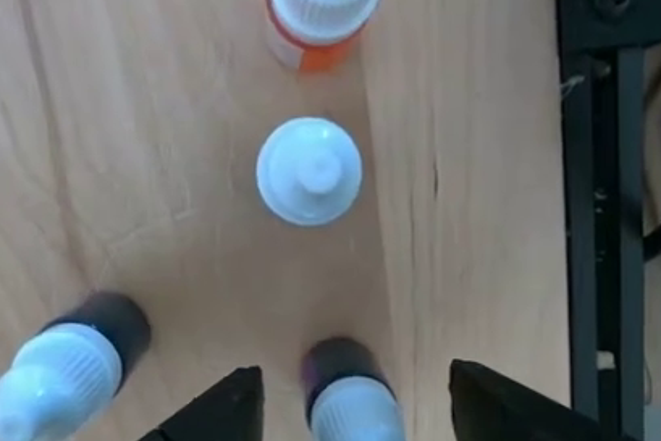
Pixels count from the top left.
Q1. In a mirror-image copy of this picture, where would the small bottle at (62, 382) be relative to the white cap at (309, 159): left or right?
A1. Right.

Q2. If paper is unrolled rightward across the image from beyond both, which of the white cap at (309, 159) or the small bottle at (62, 382) vanishes under it second?
A2. The white cap.

